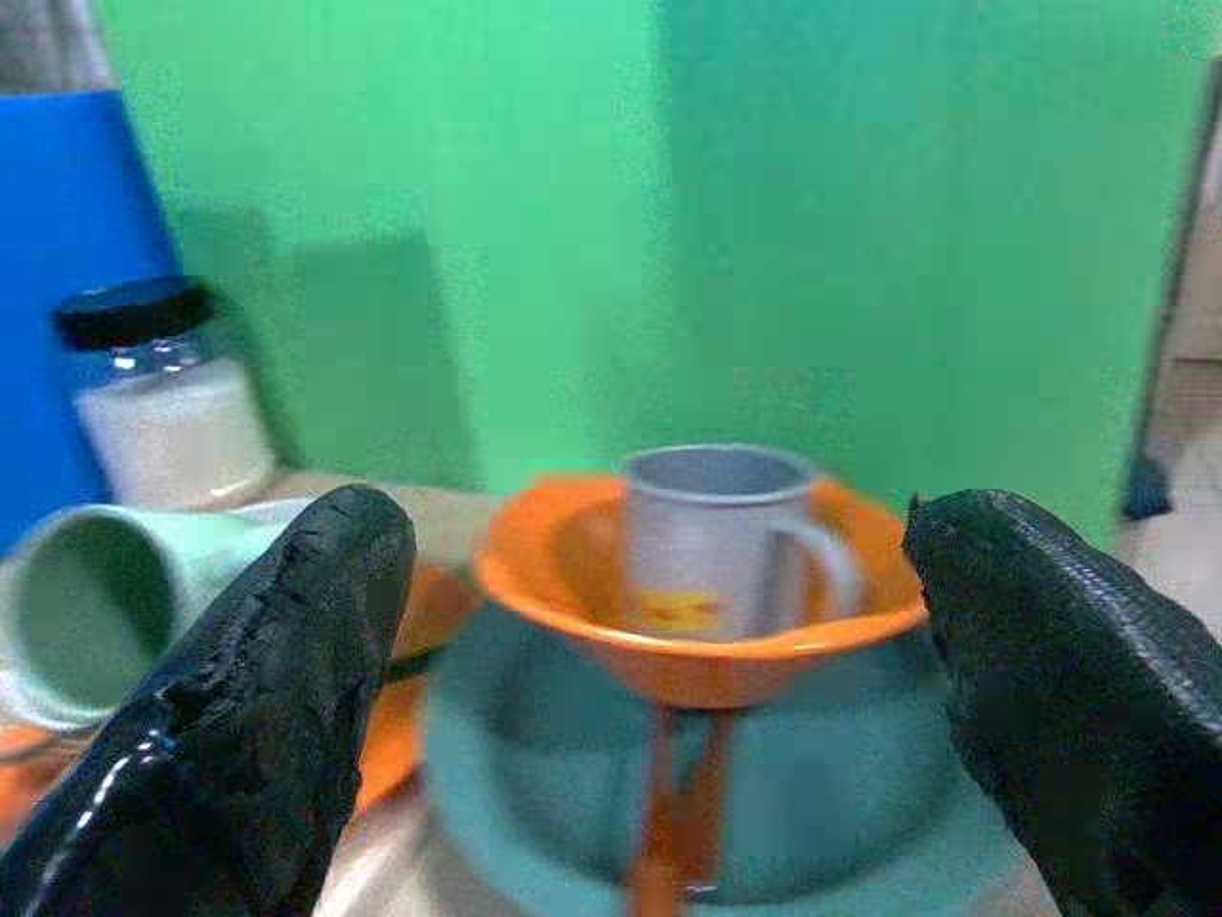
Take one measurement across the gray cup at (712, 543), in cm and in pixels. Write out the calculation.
Physical size ≈ 7.8 cm
Edges: (627, 543), (844, 543)
Size in pixels = 844 - 627 = 217 px
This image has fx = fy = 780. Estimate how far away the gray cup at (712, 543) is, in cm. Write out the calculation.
Depth = focal length × physical size / size in pixels = 780 × 7.8 / 217 = 28.0 cm
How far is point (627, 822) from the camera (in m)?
0.260
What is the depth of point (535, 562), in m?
0.328
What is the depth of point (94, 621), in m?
0.313
